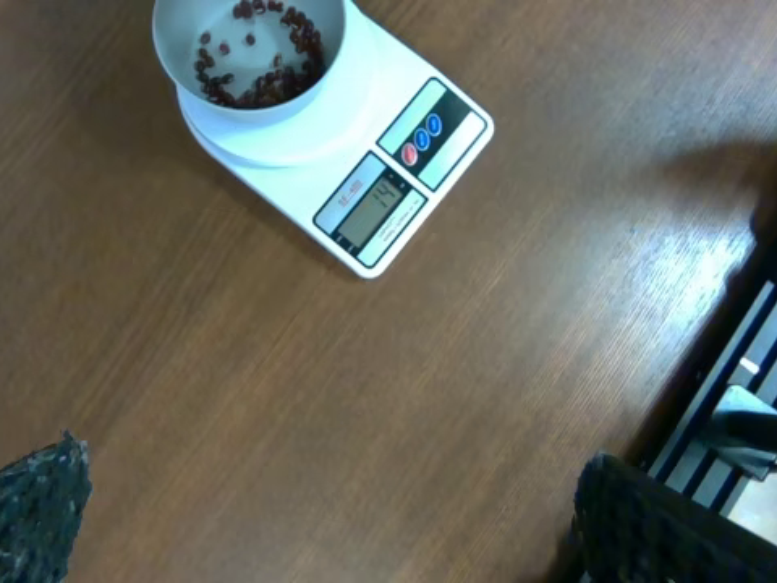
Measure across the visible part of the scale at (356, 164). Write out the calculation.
Physical span ≈ 15.4 cm
Opposite edges: (265, 200), (396, 39)
Span in pixels = √((396 − 265)² + (200 − 39)²) = 208 px
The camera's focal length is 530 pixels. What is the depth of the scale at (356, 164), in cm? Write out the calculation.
Depth = focal length × physical span ÷ span in pixels = 530 × 15.4 ÷ 208 = 39.2 cm
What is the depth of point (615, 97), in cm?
40.7
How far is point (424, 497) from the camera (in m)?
0.371
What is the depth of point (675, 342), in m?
0.384
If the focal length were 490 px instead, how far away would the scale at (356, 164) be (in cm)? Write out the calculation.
Depth = focal length × physical span ÷ span in pixels = 490 × 15.4 ÷ 208 = 36.3 cm
